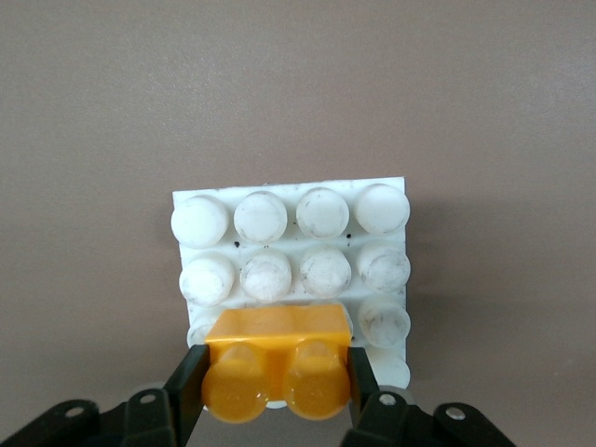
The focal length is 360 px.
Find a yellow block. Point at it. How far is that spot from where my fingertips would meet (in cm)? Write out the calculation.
Where the fingertips would meet: at (278, 363), depth ≈ 16.4 cm
Yellow block: at (282, 353), depth ≈ 15.5 cm
Ahead = object depth - fingertip depth = 15.5 - 16.4 = -0.9 cm
Right of the fingertips ≈ 0.2 cm
Down from the fingertips ≈ -0.8 cm
Distance = √(ahead² + right² + down²) = √((-0.9)² + 0.2² + (-0.8)²) = 1.2 cm
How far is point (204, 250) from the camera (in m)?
0.20
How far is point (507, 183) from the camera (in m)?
0.21
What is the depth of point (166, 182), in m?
0.20
